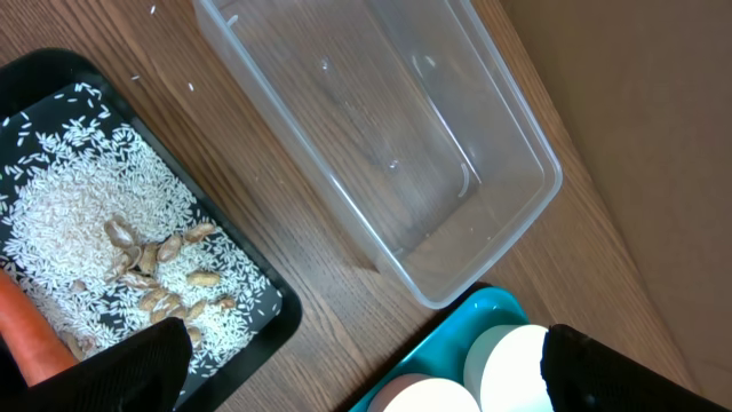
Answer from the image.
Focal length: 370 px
Is the carrot at pixel (44, 358) farther than 58 cm from the gripper's fingertips by straight-line distance? -> no
Seen in this image, does the gripper lie left or right of the teal tray at pixel (488, 309)? -> left
When the black tray at pixel (52, 68) is moved to the teal tray at pixel (488, 309), is the motion up or down in the image? -> down
Can you tell me if the black tray at pixel (52, 68) is right or left of the teal tray at pixel (488, 309) in this shot? -> left
which direction in depth does the teal tray at pixel (488, 309) travel to get to the black tray at pixel (52, 68): farther from the camera or closer to it? -> closer
